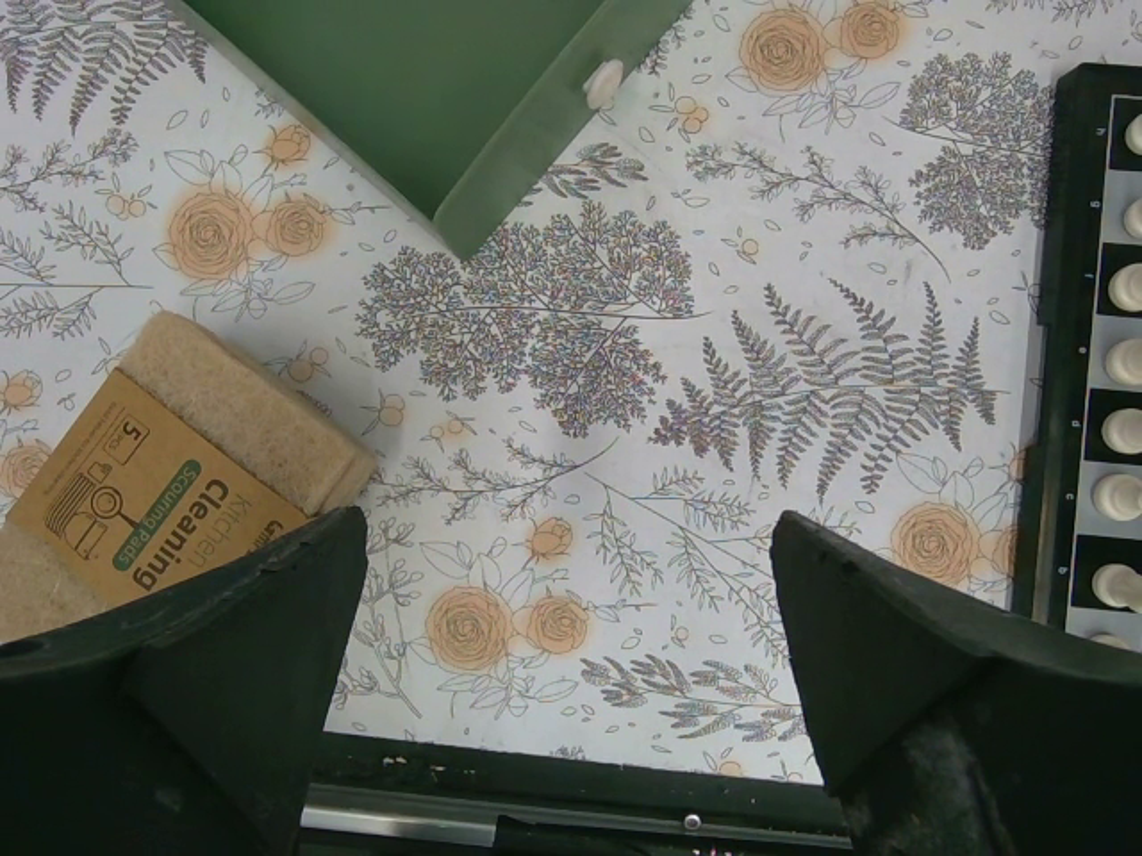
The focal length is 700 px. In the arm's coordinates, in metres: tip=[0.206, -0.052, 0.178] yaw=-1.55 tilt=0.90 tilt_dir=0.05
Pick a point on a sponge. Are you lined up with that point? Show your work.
Sponge: pixel (161, 464)
Where the gripper would land if it went straight down: (576, 488)
Gap right in the image ≈ -0.161 m
Gap up in the image ≈ 0.008 m
Image right, in the arm's axes = (cos(yaw), sin(yaw)) = (cos(-1.55), sin(-1.55)) = (0.021, -1.000)
Image up, in the arm's axes = (-sin(yaw), cos(yaw)) = (1.000, 0.021)
Move = gap right * image right + gap up * image up = -0.161 * (0.021, -1.000) + 0.008 * (1.000, 0.021) = (0.005, 0.161) m
Target = tip + move = (0.206, -0.052) + (0.005, 0.161) = (0.211, 0.109) m
Distance to move = sqrt(0.005^2 + 0.161^2) = 0.161 m
Lined up (within 0.02 m)? 0.161 >= 0.02, so no
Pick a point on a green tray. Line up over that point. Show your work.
Green tray: pixel (429, 90)
Where the gripper would land if it went straight down: (576, 488)
Gap right in the image ≈ -0.072 m
Gap up in the image ≈ 0.184 m
Image right, in the arm's axes = (cos(yaw), sin(yaw)) = (cos(-1.55), sin(-1.55)) = (0.021, -1.000)
Image up, in the arm's axes = (-sin(yaw), cos(yaw)) = (1.000, 0.021)
Move = gap right * image right + gap up * image up = -0.072 * (0.021, -1.000) + 0.184 * (1.000, 0.021) = (0.182, 0.076) m
Target = tip + move = (0.206, -0.052) + (0.182, 0.076) = (0.388, 0.024) m
Distance to move = sqrt(0.182^2 + 0.076^2) = 0.197 m
Already lined up (within 0.02 m)? 0.197 >= 0.02, so no
